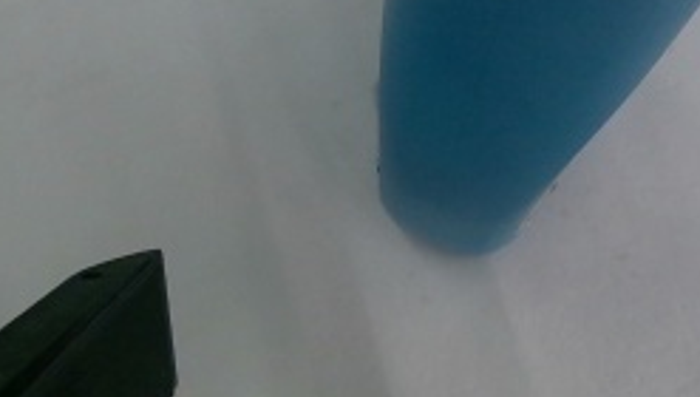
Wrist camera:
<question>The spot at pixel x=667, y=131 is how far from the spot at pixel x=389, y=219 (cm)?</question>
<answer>9.0 cm.</answer>
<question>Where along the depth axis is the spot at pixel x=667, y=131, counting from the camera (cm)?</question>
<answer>18.4 cm.</answer>
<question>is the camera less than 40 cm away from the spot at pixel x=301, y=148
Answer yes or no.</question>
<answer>Yes.</answer>
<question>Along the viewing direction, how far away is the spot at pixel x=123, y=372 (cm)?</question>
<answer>8.1 cm.</answer>
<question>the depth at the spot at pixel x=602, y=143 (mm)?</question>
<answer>184 mm.</answer>
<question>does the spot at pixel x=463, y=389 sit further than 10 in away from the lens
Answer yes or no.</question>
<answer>No.</answer>
